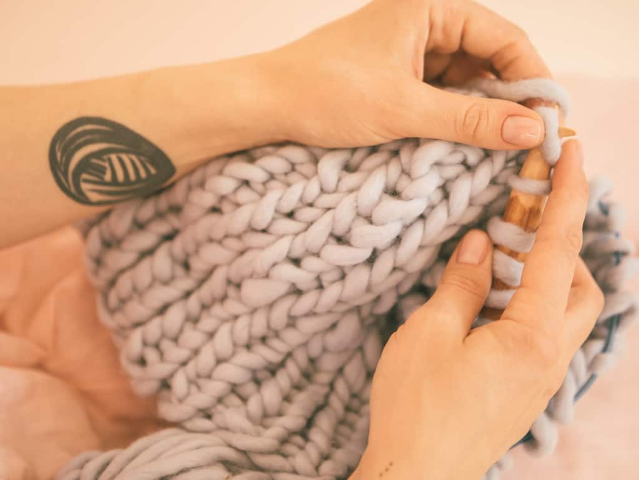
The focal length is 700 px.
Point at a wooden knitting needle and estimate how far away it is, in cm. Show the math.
Position in the image: (526, 202)
Endpoints: (493, 319), (555, 104)
Size in pixels = √((555 − 493)² + (319 − 104)²) = 224 px
Physical size ≈ 9.3 cm
Distance from the camera = focal length × physical size ÷ size in pixels = 700 × 9.3 ÷ 224 = 29.1 cm
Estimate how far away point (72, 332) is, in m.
0.363
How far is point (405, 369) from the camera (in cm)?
25.8
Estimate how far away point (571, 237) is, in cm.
27.2
